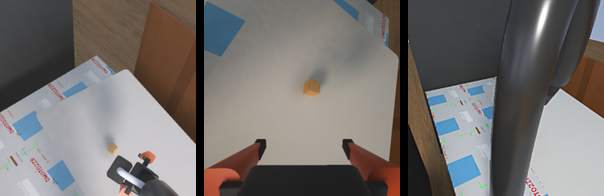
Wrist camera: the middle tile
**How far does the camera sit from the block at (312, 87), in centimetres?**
Looks like 25.2 cm.

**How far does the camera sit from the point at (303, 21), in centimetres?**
Looks like 30.5 cm.

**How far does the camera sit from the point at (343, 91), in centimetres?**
Looks like 31.1 cm.

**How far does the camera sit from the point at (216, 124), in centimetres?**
Looks like 20.1 cm.

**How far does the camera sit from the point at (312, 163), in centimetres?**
Looks like 24.7 cm.

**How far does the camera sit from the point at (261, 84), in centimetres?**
Looks like 23.9 cm.

